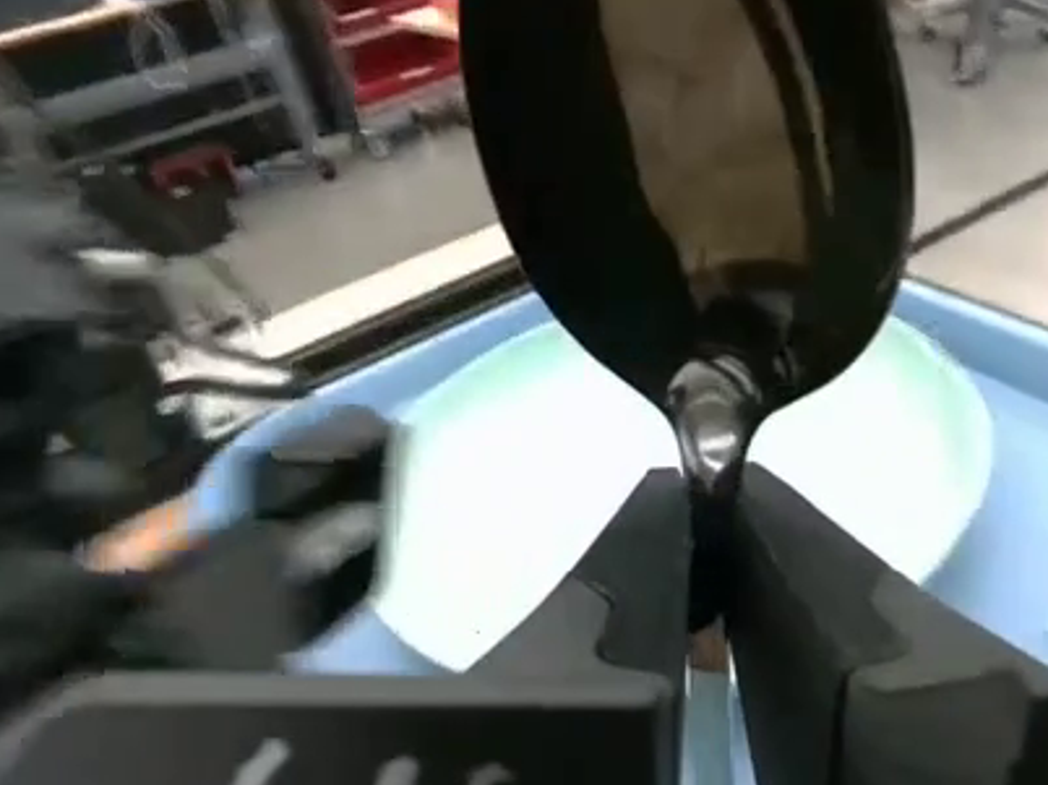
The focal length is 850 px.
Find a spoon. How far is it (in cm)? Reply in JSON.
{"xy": [684, 63], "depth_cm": 9.5}
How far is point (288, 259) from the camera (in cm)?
300.1
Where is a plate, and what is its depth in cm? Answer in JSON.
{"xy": [538, 442], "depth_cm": 39.9}
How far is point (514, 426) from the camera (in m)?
0.41
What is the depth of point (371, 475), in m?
0.20
